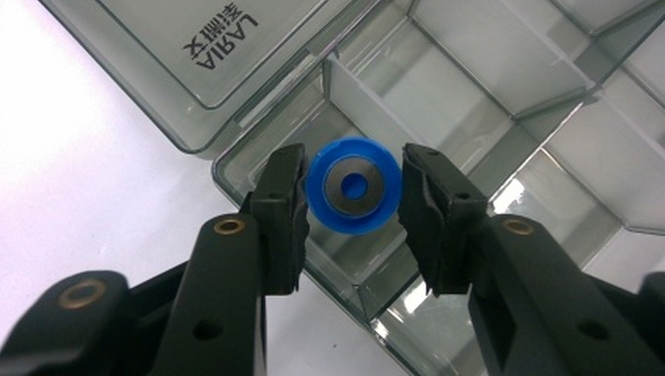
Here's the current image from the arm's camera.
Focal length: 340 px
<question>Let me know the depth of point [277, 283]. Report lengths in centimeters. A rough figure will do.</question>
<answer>8</answer>
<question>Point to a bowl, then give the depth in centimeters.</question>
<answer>Not in this picture</answer>
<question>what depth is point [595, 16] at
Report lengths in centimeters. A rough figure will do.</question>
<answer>14</answer>
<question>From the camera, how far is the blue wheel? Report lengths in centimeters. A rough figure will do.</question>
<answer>10</answer>
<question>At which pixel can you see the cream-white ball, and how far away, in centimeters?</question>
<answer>No cream-white ball in view</answer>
